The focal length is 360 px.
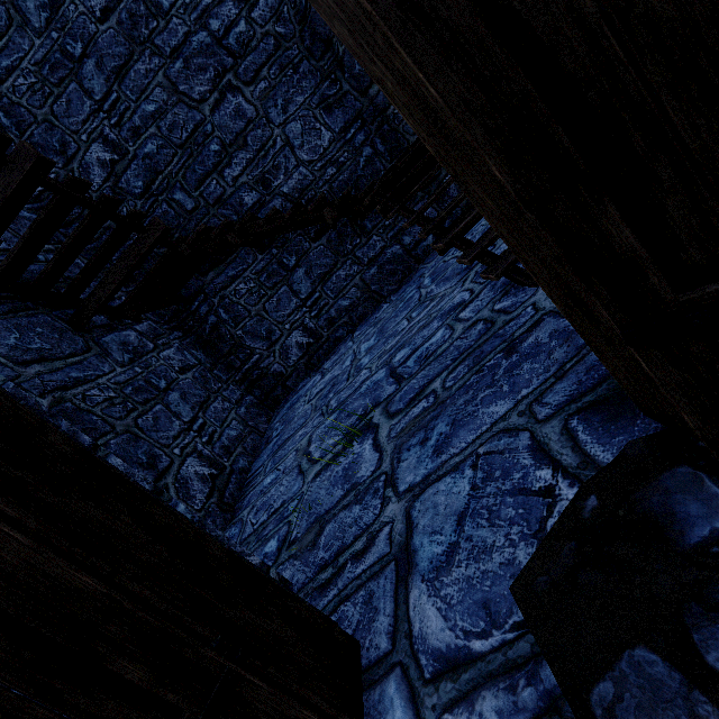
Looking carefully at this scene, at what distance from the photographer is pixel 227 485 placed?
5.22 meters

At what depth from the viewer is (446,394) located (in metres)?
2.87

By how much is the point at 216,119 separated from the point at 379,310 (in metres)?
4.74

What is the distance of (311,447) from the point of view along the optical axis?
14.5 ft

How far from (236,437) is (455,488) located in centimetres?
506

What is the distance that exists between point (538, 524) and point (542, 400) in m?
0.74

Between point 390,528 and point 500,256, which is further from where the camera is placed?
point 500,256

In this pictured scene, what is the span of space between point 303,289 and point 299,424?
326 cm

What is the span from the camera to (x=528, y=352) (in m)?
2.45

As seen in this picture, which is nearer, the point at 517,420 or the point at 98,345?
the point at 517,420

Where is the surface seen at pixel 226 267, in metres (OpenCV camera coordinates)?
(-2.78, -1.91, 7.51)

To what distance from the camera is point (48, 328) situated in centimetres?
483

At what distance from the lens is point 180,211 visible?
7.17 m

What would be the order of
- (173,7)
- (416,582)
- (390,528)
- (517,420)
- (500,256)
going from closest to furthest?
(416,582)
(517,420)
(390,528)
(500,256)
(173,7)

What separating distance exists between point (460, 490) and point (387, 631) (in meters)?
0.76

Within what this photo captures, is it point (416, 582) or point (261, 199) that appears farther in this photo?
point (261, 199)

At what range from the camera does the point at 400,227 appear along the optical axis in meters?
7.49

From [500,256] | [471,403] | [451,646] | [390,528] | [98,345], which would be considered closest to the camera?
[451,646]

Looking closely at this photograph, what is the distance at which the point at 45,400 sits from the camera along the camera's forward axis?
4016mm

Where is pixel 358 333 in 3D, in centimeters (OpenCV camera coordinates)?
(-1, -54, 737)

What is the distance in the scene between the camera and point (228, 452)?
19.1ft

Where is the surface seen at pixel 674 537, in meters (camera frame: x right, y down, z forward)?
(0.99, 0.56, 1.13)

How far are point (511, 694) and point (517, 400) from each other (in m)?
1.40
